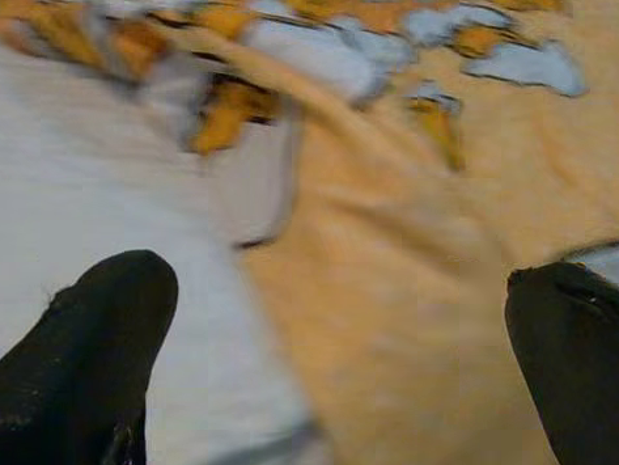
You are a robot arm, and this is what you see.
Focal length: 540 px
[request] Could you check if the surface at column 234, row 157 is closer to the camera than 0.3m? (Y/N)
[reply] N.
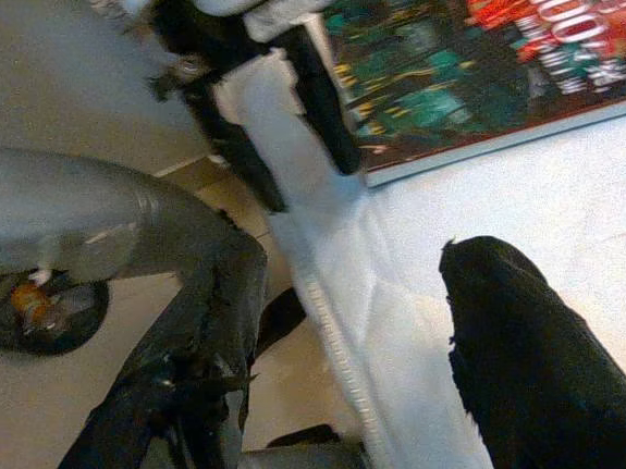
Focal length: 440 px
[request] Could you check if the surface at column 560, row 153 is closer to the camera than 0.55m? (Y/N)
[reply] Y.
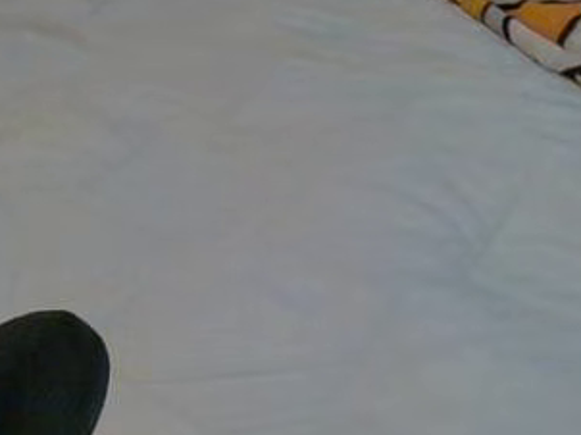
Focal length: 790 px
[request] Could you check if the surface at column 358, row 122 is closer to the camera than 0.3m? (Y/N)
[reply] N.
